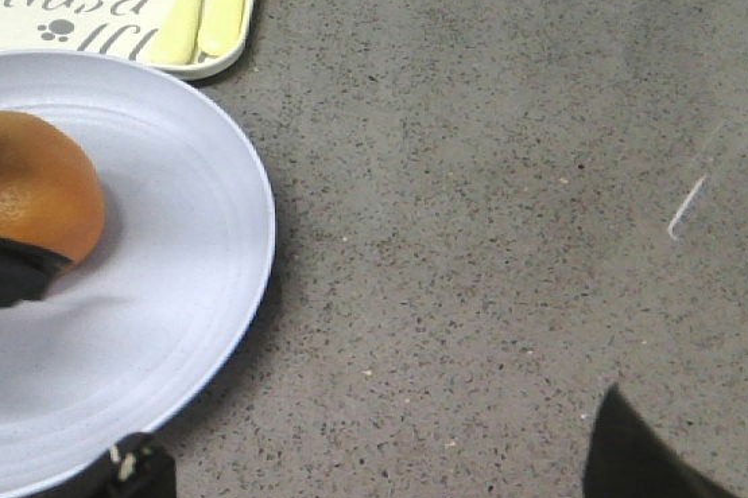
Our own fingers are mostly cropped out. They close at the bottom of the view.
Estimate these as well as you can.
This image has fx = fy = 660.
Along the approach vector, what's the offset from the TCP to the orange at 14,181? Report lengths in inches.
Around 6.0 in forward.
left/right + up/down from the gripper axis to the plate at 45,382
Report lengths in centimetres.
The gripper should go 13.3 cm left and 5.9 cm down.
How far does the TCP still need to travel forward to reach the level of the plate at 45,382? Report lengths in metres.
0.144 m or so.
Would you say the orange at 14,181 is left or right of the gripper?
I'd say left.
